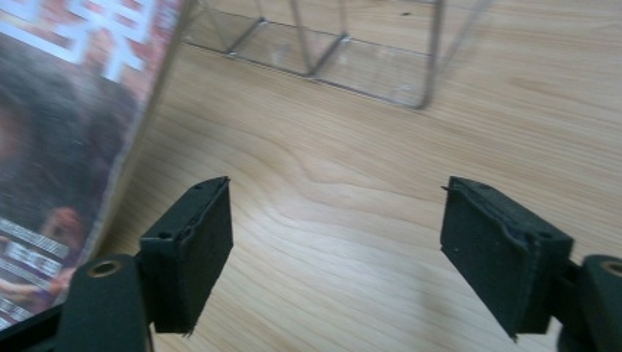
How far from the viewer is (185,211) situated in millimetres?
74

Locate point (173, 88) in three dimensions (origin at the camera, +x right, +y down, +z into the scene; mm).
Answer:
(-106, -67, 246)

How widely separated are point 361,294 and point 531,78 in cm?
15.5

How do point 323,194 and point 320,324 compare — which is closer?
point 320,324

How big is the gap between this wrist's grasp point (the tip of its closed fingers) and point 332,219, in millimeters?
52

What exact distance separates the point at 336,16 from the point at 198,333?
0.769 ft

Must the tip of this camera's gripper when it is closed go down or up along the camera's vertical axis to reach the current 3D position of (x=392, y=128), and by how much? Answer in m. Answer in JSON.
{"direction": "up", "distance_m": 0.034}

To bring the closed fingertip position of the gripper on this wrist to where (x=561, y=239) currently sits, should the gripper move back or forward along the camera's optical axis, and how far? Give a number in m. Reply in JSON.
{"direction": "back", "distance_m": 0.050}

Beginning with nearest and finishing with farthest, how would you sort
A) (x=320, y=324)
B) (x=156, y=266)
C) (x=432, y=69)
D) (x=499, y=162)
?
1. (x=156, y=266)
2. (x=320, y=324)
3. (x=499, y=162)
4. (x=432, y=69)

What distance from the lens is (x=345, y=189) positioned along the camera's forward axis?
169mm

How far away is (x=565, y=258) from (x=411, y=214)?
3.58 inches

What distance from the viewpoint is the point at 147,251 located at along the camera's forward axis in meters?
0.063

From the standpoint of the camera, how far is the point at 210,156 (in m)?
0.201

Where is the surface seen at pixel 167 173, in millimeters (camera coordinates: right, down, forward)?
(-90, -1, 201)

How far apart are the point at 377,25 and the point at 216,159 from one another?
15.1cm

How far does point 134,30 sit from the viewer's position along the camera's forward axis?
0.148 m

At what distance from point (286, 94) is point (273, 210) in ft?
0.282

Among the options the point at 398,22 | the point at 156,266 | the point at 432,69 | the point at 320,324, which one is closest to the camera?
the point at 156,266

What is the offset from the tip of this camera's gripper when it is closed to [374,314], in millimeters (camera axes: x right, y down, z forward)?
(19, 53, 23)

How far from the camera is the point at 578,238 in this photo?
0.440ft

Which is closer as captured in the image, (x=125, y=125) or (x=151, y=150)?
(x=125, y=125)

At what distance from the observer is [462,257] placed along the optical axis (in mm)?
87

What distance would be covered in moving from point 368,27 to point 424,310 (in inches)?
7.66

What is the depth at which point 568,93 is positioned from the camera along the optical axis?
6.72 inches

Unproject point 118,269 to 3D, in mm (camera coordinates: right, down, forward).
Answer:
(-37, 18, 62)

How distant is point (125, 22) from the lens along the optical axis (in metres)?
0.147

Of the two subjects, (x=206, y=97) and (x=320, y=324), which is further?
(x=206, y=97)
